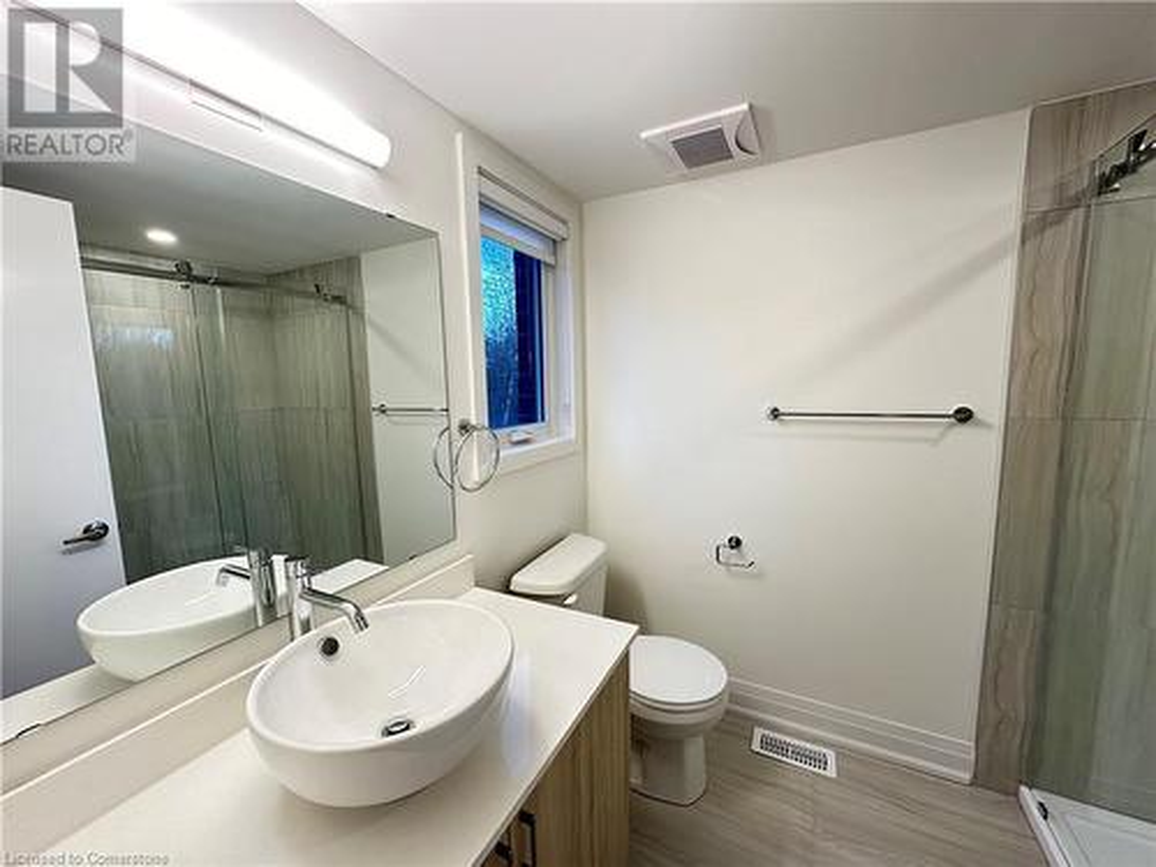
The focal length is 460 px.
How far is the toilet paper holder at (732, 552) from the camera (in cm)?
188.6
